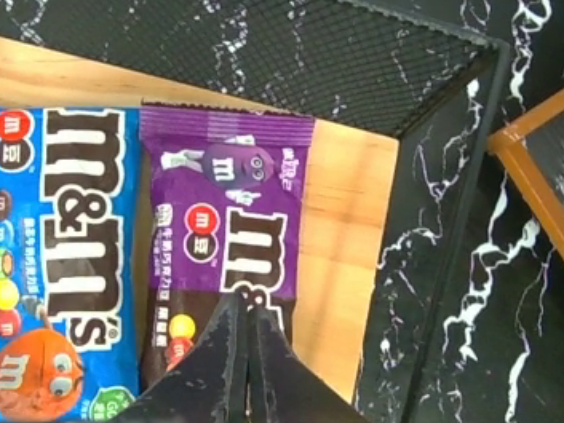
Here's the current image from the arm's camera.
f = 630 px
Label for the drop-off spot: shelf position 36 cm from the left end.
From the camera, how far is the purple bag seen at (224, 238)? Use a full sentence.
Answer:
The purple bag seen at (224, 238) appears at a camera distance of 21.6 cm.
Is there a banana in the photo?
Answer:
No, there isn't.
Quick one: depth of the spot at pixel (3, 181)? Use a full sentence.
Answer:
From where the picture was taken, the spot at pixel (3, 181) is about 20.5 cm away.
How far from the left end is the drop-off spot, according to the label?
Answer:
The label puts the drop-off spot 36 cm from the left end.
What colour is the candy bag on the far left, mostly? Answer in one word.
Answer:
Blue
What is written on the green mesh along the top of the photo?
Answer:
The mesh is black rather than green, and there is no writing on it.
